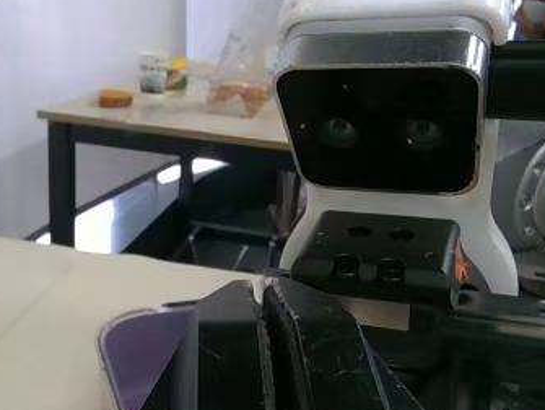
Query: Ranking point [347, 210] and point [405, 109] by distance from the camera, which comes out farther? Answer in JSON.
Result: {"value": "point [347, 210]"}
Query: Answer this for the image: point [417, 17] closer to the camera than point [389, 236]? Answer in JSON.
Result: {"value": true}
Query: Estimate depth: point [537, 173]. Measure in cm. Answer in JSON.
Result: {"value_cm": 23.7}
